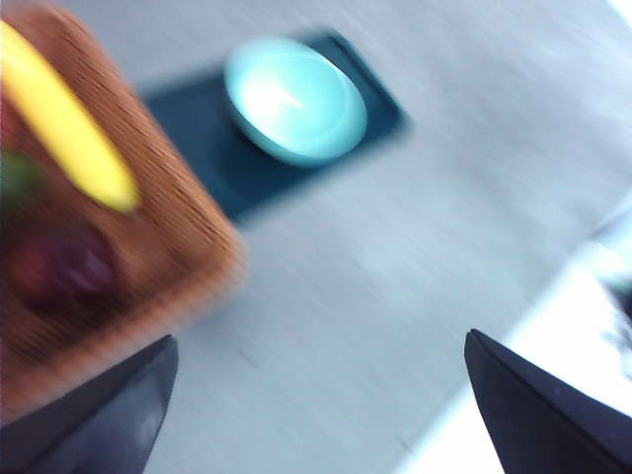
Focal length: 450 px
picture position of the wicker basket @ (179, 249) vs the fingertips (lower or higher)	higher
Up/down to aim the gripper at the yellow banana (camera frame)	up
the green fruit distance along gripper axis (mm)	212
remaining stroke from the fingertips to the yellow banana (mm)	248
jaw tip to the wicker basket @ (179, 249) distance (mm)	272
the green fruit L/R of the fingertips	left
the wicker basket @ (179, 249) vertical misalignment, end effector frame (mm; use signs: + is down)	67
